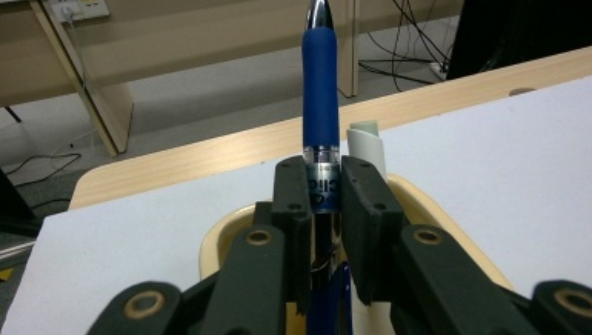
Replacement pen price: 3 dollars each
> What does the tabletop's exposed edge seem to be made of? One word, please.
Wood
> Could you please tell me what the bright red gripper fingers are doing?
The gripper fingers are black, not bright red, and they are holding a pen.
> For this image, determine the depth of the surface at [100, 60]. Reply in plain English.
It's roughly 4.4 ft from the lens.
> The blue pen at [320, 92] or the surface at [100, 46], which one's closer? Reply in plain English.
I'd say the blue pen at [320, 92].
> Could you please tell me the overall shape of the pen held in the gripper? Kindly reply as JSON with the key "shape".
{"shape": "long cylinder"}
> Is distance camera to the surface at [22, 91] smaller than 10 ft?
yes
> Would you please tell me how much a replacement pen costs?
3 dollars each
